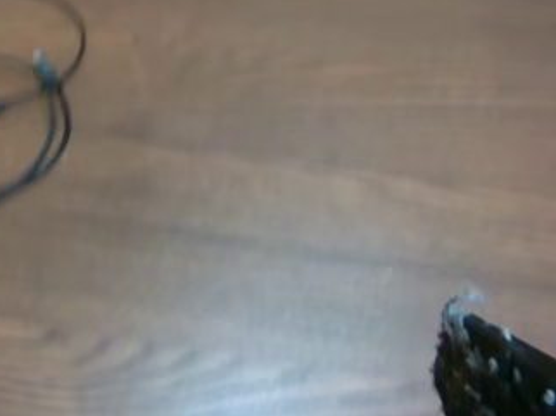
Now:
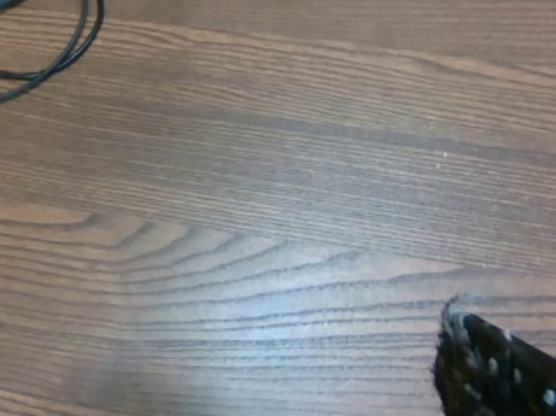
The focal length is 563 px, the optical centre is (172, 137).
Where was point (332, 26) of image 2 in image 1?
[283, 147]
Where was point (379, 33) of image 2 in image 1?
[326, 154]
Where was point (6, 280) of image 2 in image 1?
out of view
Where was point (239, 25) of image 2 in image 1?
[197, 144]
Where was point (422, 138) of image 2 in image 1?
[367, 256]
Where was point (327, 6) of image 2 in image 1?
[278, 127]
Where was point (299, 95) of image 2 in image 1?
[253, 213]
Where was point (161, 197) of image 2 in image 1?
[120, 313]
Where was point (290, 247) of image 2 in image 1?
[244, 364]
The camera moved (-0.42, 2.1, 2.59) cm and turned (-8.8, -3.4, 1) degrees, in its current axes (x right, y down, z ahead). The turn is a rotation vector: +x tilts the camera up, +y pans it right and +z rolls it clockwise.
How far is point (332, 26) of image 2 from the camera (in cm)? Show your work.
Same point in image 1: (283, 147)
Lens distortion: small
With the camera's turn undone = (283, 147) rotated by (8.8, 3.4, -1) degrees = (319, 57)
Shift in y = 57 - 26 = 31 px
Pixels from centre = 57 - 137 = -80 px
Depth = (focal length * move down - pixels from centre * move ahead) / shift = (563 * 2.1 - (-80) * 2.59) / 31 = (1182.3 - (-207.2)) / 31 = 1389.5 / 31 = 44.8 cm
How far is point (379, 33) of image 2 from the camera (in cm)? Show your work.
Same point in image 1: (326, 154)
Lens distortion: small
With the camera's turn undone = (326, 154) rotated by (8.8, 3.4, -1) degrees = (363, 64)
Shift in y = 64 - 33 = 31 px
Pixels from centre = 64 - 137 = -73 px
Depth = (focal length * move down - pixels from centre * move ahead) / shift = (563 * 2.1 - (-73) * 2.59) / 31 = (1182.3 - (-189.07)) / 31 = 1371.37 / 31 = 44.2 cm
